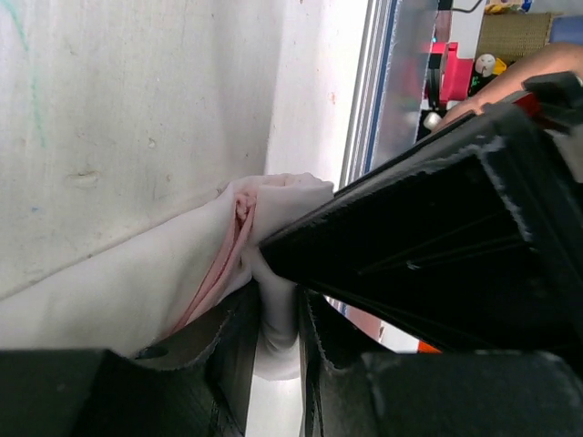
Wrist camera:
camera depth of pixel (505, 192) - 2.7 inches
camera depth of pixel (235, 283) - 4.8 inches
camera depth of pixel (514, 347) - 3.6 inches
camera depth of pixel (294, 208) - 4.8 inches
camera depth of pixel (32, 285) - 2.6 inches
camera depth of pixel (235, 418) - 4.1 inches
